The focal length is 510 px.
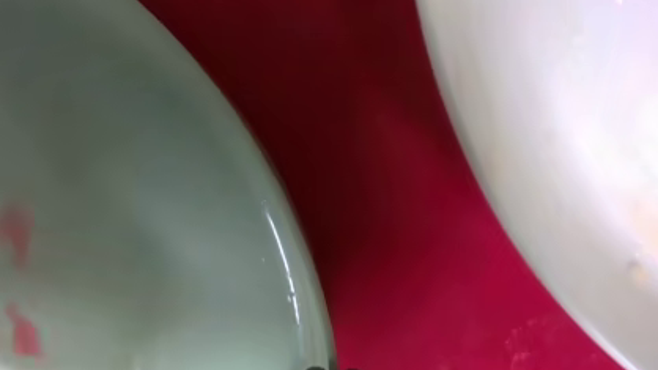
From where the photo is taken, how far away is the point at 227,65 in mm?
106

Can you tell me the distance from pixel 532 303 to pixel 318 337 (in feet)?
0.146

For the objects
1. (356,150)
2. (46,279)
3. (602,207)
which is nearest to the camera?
(602,207)

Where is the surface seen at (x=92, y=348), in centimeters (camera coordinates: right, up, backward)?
(-5.9, -4.1, -12.6)

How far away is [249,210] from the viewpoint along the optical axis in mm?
105

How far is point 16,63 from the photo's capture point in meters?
0.110

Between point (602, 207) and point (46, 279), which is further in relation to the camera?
point (46, 279)

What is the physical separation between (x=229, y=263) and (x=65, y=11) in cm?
6.1

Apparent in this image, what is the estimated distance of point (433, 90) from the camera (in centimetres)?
9.6

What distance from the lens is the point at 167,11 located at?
0.350ft

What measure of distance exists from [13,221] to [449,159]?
103 mm

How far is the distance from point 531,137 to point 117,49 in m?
0.080

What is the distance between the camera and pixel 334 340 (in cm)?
11.2

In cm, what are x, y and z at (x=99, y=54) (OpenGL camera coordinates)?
(-4.6, 2.6, -10.5)

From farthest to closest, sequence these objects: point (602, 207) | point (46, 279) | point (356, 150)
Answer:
point (46, 279) → point (356, 150) → point (602, 207)

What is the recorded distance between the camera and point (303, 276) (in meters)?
0.107

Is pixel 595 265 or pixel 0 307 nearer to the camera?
pixel 595 265

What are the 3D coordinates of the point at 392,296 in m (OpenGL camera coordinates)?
(0.013, -0.024, -0.107)

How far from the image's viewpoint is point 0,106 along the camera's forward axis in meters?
0.114

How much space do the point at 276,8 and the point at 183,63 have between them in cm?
2.1

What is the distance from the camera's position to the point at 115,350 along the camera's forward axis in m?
0.124

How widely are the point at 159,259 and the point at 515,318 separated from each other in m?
0.077

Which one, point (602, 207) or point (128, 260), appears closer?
point (602, 207)
